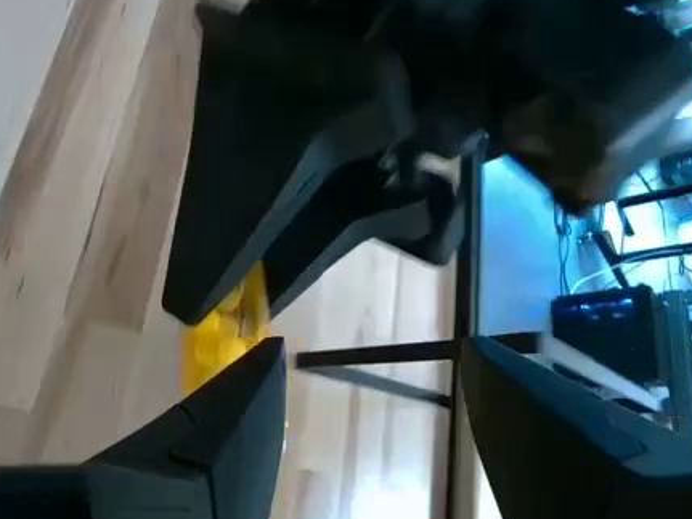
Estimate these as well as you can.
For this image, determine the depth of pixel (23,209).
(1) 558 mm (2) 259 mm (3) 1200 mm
(2)
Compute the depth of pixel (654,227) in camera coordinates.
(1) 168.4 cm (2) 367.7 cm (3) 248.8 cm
(2)
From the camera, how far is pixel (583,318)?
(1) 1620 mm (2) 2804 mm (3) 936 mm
(2)
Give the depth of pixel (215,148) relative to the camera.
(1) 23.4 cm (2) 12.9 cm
(2)
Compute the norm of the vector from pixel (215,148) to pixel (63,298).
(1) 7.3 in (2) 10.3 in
(1)
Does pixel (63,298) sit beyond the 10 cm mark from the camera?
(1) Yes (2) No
(1)
